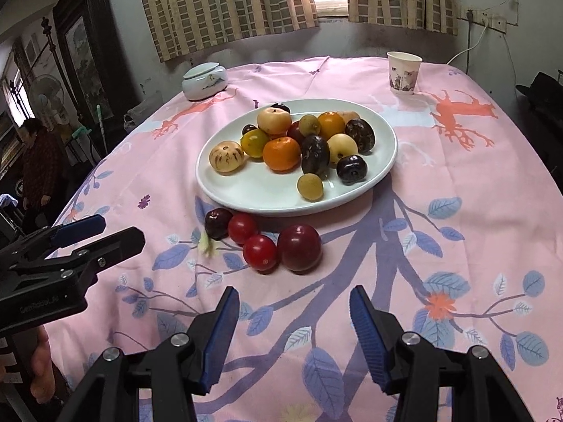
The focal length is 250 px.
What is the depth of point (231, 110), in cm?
47.5
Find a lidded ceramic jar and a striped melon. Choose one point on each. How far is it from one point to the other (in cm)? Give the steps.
Lidded ceramic jar: at (203, 80), depth ≈ 53.9 cm
Striped melon: at (226, 157), depth ≈ 28.8 cm
Offset across the image ≈ 34.8 cm
Depth offset = 53.9 - 28.8 = 25.1 cm
Straight-line distance = sqrt(offset across the image^2 + depth offset^2) = sqrt(34.8^2 + 25.1^2) = 42.9 cm
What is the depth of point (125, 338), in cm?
18.3
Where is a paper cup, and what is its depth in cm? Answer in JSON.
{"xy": [404, 72], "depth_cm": 37.5}
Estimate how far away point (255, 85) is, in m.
0.551
